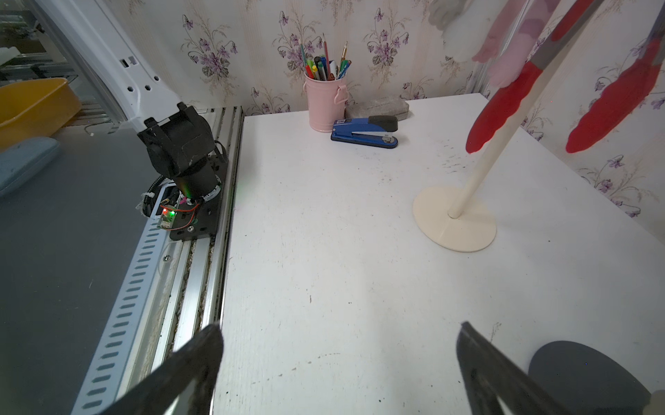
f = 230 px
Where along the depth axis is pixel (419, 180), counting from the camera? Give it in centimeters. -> 47.7 centimeters.
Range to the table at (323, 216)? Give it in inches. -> 16.3 inches.
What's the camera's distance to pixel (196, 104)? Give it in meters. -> 0.633 meters.
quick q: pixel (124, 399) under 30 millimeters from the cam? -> Nope.
